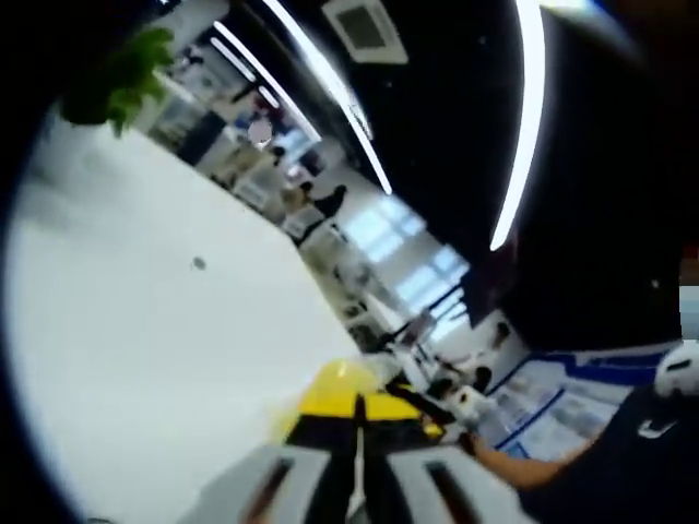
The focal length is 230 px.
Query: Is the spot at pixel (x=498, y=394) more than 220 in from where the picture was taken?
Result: no
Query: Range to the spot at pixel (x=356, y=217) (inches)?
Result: Approximately 206.6 in.
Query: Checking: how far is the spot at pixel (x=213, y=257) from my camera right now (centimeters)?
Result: 49.4 cm.
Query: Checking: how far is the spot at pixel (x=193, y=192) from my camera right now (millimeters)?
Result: That's 575 mm.
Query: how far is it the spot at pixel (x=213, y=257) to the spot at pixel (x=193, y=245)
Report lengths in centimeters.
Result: About 6.5 cm apart.
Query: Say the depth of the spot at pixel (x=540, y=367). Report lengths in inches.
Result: It's 104.1 in away.
